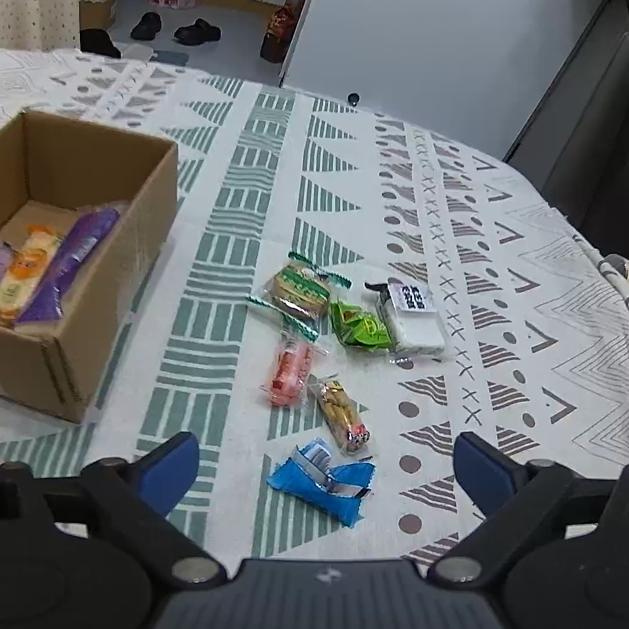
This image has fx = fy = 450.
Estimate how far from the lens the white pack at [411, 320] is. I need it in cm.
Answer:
37.2 cm or so.
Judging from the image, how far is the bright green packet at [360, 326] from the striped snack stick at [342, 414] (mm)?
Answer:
Around 73 mm.
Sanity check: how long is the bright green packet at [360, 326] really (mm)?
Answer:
I make the bright green packet at [360, 326] about 49 mm.
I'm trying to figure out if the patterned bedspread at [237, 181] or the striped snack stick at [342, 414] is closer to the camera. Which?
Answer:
The striped snack stick, I think.
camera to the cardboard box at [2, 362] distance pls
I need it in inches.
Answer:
The depth is 7.5 in.
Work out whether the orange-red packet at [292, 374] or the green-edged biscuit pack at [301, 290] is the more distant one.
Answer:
The green-edged biscuit pack is more distant.
